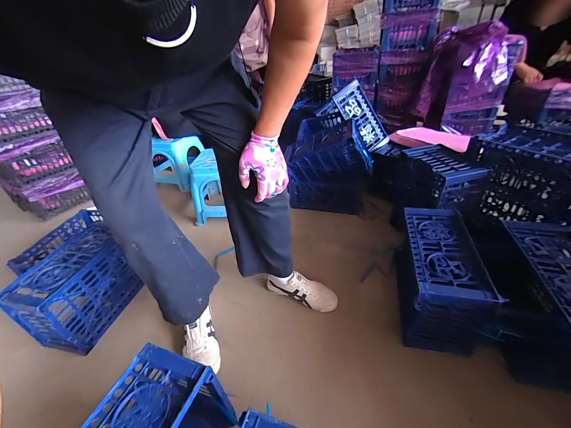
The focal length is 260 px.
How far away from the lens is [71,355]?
0.735m

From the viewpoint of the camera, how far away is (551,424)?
549 mm

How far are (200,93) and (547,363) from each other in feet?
2.884

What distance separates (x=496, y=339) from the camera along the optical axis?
1.863 feet

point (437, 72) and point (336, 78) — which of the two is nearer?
point (437, 72)

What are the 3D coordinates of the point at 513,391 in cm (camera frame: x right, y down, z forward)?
(53.7, 41.9, 60.2)

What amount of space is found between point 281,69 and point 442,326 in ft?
2.142

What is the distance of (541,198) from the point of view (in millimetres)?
859

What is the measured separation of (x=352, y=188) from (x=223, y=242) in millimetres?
651

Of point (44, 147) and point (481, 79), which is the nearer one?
point (481, 79)

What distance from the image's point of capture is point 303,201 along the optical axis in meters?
1.264

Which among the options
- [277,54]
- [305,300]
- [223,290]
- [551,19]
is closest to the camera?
[277,54]

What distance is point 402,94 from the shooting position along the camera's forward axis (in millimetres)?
1486

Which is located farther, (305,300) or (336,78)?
(336,78)

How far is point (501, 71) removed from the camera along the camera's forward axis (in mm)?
1127

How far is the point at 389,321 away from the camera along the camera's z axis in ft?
2.481

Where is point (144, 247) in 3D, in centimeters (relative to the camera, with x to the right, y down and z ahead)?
(-27.9, 6.5, 50.7)

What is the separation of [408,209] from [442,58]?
983 mm

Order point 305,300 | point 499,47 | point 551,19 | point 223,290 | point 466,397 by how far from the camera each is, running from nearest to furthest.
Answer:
point 466,397, point 305,300, point 223,290, point 499,47, point 551,19

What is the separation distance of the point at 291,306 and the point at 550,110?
5.640 feet

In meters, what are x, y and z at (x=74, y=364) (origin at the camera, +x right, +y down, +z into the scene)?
(-0.592, 0.425, 0.720)

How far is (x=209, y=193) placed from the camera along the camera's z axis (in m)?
1.452

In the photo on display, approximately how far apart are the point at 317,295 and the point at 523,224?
644 mm
